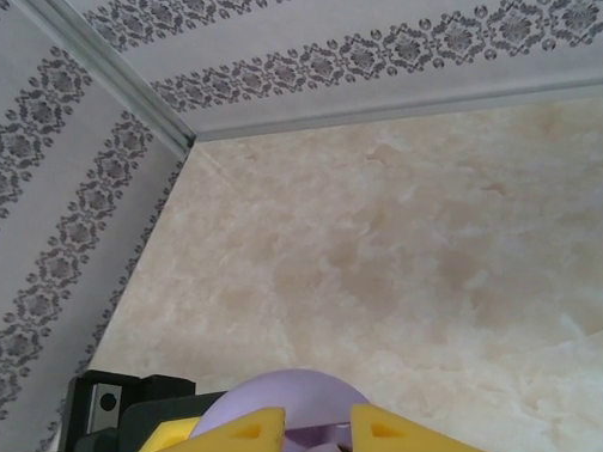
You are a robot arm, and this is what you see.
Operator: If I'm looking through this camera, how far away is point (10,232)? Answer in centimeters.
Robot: That's 64.5 cm.
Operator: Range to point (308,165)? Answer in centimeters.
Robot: Estimated at 65.1 cm.
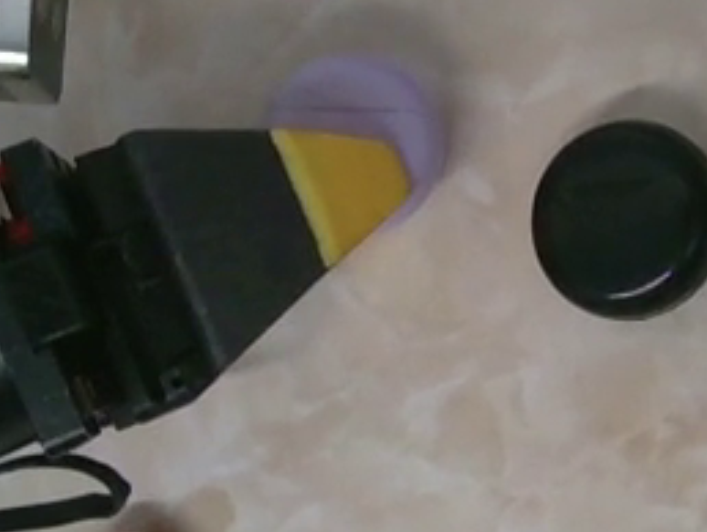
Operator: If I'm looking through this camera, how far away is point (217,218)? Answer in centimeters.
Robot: That's 25.2 cm.
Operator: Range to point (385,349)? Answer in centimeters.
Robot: Estimated at 31.3 cm.
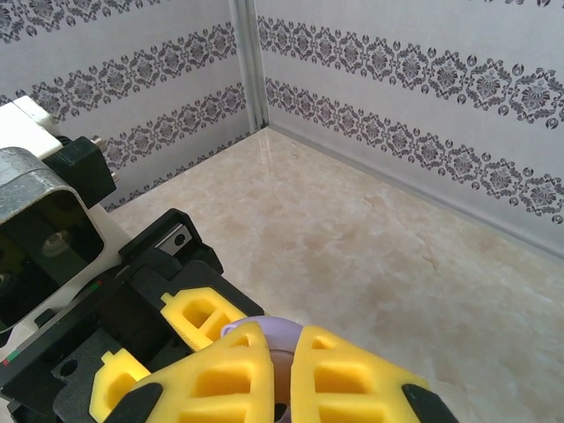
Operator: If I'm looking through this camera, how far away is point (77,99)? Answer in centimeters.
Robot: That's 61.3 cm.
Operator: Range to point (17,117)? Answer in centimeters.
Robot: Estimated at 11.4 cm.
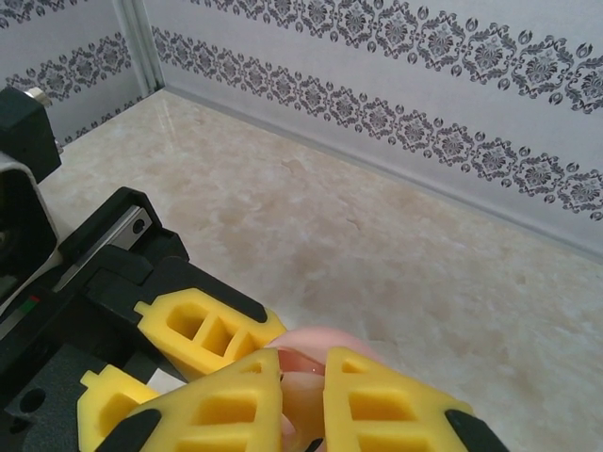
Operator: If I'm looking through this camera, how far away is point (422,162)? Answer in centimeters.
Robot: That's 58.6 cm.
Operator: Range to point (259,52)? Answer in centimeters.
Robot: Estimated at 62.2 cm.
